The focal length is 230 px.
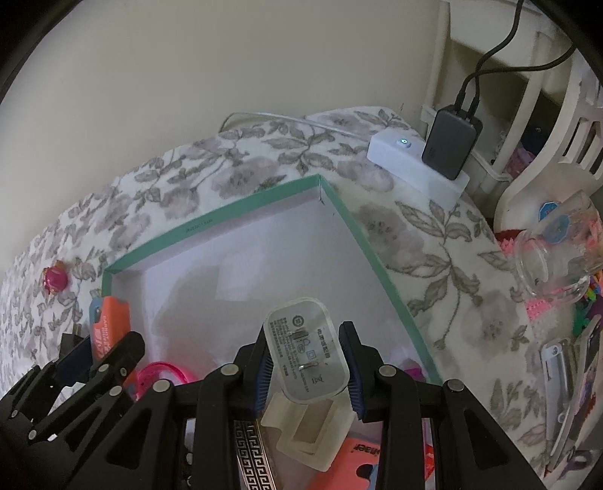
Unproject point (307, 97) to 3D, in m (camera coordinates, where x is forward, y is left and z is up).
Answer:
(0.308, -0.003, 0.278)

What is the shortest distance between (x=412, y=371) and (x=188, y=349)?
0.17 m

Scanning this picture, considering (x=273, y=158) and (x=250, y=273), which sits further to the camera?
(x=273, y=158)

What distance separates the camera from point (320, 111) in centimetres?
33.4

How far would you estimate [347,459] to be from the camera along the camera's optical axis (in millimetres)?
101

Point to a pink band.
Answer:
(162,373)

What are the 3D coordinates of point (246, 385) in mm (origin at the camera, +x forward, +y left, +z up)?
(71, 21, -42)

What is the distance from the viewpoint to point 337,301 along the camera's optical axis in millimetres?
171

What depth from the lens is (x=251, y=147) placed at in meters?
0.27

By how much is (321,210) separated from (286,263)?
61 mm

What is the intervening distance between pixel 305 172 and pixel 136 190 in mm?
249

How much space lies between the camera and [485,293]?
166 millimetres

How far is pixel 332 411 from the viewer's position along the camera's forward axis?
11.3 cm

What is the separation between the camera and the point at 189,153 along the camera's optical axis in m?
0.28

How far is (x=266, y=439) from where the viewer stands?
0.12 metres

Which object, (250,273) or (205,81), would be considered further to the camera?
(205,81)

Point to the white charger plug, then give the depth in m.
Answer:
(305, 351), 0.086 m

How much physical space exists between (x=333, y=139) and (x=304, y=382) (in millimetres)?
284

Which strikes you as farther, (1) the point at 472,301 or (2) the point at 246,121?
(2) the point at 246,121
